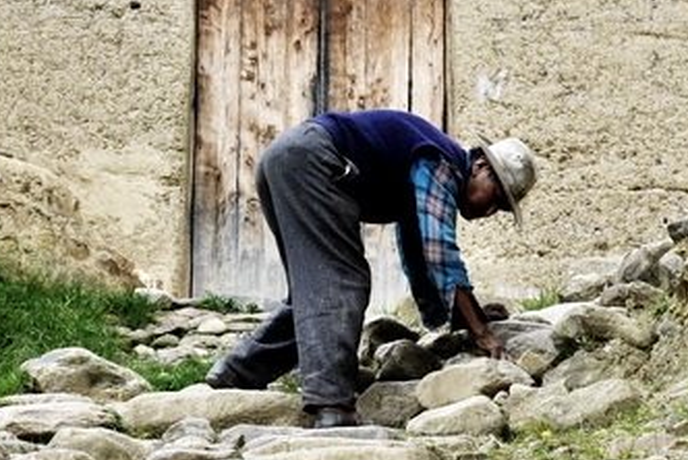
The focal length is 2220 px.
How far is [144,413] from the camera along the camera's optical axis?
6.58 meters

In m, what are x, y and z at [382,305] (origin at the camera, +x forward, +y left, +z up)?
(10.09, -0.17, -0.34)

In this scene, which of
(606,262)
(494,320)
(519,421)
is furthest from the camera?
(606,262)

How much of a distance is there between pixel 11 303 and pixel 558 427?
10.1 ft

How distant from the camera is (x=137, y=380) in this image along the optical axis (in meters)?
7.36

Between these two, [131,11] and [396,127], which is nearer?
[396,127]

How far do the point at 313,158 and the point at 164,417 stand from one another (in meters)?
0.94

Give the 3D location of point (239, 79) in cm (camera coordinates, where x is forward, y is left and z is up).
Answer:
(1025, 48, 69)

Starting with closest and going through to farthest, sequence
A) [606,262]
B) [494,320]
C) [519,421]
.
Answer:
[519,421] → [494,320] → [606,262]

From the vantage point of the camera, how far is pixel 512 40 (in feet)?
33.2

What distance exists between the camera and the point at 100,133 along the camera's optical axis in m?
10.00

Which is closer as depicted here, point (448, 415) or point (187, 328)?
point (448, 415)

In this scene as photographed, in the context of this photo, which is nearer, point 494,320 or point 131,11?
point 494,320

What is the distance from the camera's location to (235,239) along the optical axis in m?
10.1

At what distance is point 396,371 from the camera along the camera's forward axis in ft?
23.4

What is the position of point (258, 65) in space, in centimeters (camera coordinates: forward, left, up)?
(1027, 40, 76)

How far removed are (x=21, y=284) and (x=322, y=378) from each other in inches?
94.9

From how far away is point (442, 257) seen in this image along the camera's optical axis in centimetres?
698

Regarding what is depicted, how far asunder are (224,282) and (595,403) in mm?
4050

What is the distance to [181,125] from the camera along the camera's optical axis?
10.0 meters

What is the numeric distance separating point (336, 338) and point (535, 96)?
11.6 ft

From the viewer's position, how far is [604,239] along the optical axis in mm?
9906

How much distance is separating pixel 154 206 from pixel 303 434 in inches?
158
